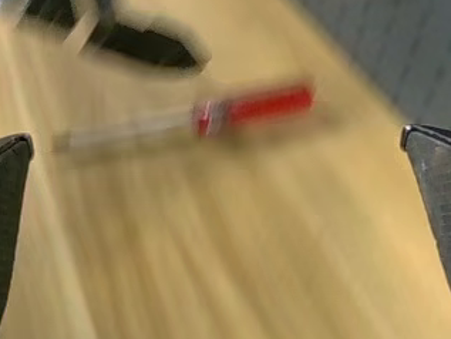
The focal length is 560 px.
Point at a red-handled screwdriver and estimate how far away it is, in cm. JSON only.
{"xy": [215, 116], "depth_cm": 37.4}
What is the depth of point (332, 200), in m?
0.331
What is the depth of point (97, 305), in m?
0.296
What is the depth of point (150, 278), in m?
0.304
